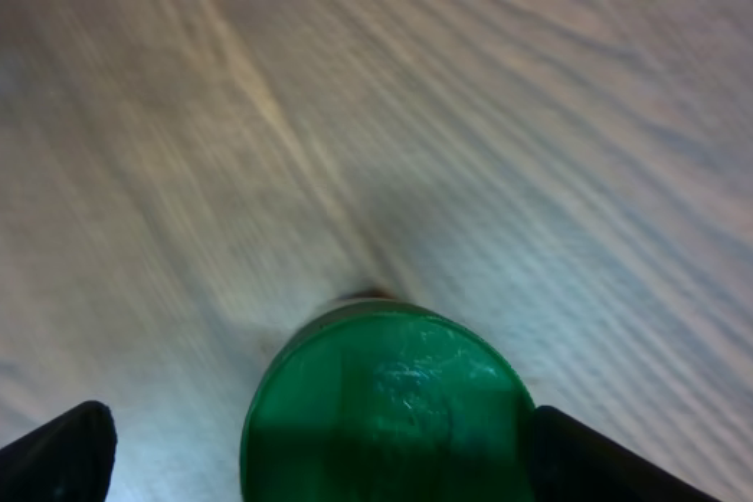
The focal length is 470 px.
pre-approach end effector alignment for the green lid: 1.4 cm to the right, then 0.3 cm up
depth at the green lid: 9.6 cm
